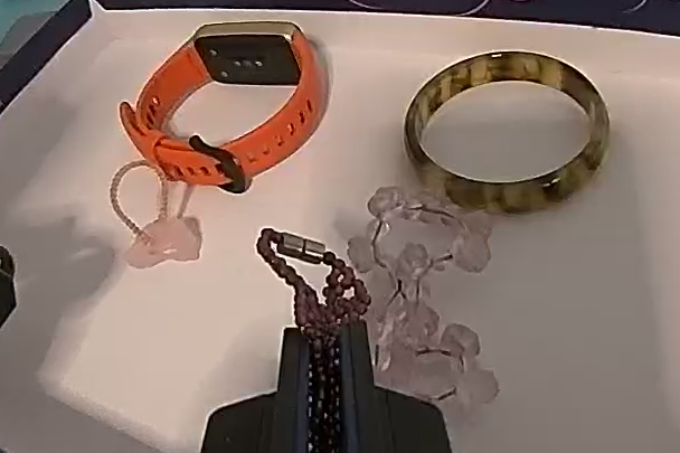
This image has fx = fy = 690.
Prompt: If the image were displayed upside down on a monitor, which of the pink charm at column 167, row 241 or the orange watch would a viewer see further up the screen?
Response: The pink charm

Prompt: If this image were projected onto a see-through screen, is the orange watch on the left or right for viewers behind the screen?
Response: Right

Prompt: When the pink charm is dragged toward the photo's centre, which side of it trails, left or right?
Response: Left

